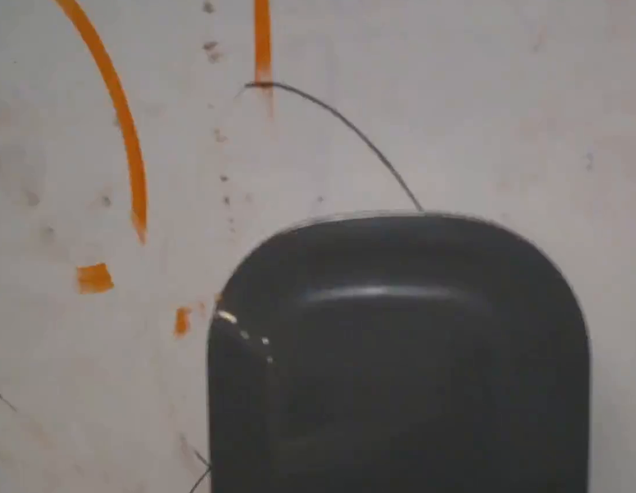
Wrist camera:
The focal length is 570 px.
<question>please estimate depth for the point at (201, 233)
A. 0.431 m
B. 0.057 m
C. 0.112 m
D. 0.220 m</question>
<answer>C.</answer>
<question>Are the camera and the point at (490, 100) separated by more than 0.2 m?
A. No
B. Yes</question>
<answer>A.</answer>
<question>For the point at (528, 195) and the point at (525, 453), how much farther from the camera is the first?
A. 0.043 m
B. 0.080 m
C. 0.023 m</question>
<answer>C.</answer>
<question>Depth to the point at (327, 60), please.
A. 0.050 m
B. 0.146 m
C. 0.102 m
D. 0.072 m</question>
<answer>C.</answer>
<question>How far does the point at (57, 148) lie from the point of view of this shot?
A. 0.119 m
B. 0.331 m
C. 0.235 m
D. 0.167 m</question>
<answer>A.</answer>
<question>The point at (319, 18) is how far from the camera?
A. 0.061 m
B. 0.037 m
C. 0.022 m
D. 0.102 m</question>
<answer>D.</answer>
